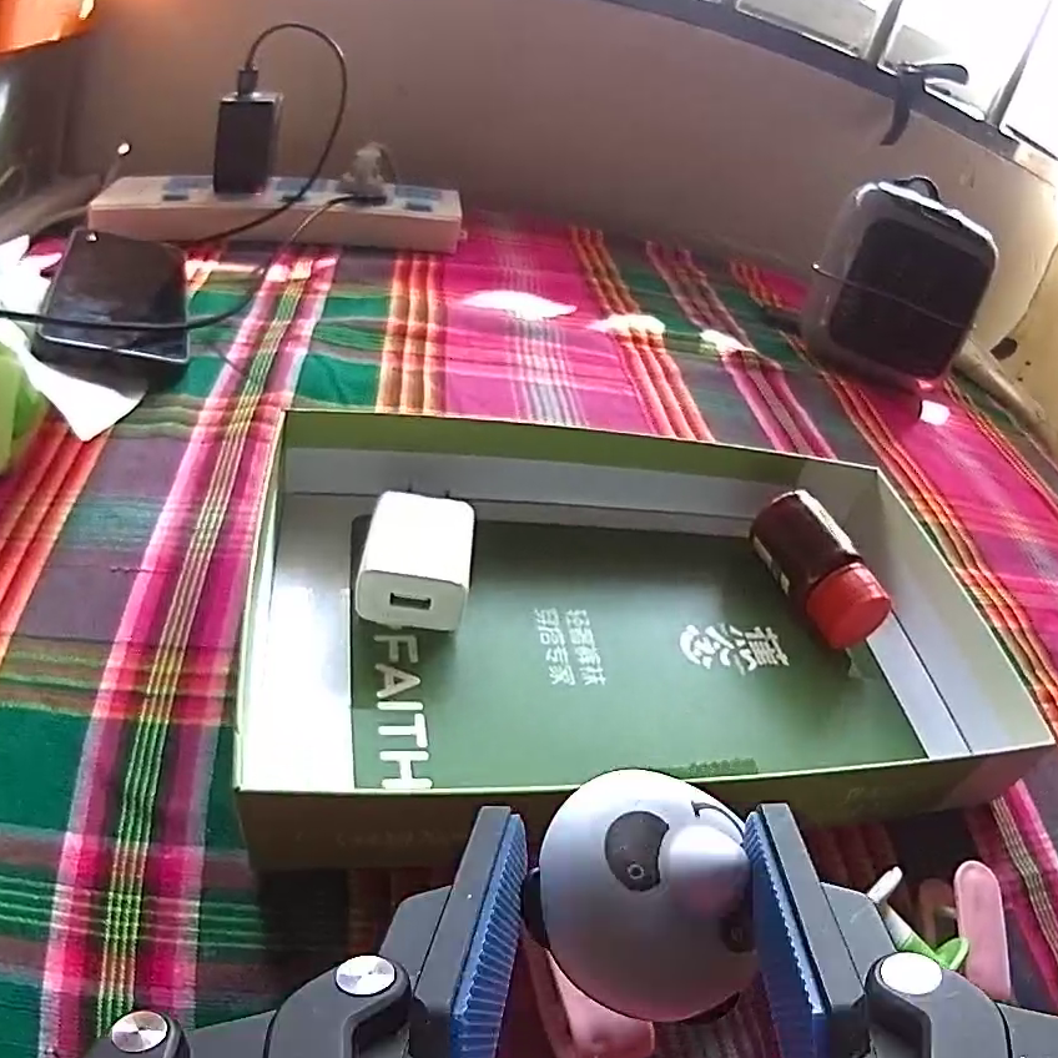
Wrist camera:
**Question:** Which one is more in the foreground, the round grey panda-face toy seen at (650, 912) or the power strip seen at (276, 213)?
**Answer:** round grey panda-face toy

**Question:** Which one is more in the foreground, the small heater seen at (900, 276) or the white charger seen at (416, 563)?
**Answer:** white charger

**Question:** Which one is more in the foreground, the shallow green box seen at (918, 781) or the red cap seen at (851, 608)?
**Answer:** shallow green box

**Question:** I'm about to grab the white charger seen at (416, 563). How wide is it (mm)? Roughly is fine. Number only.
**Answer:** 33

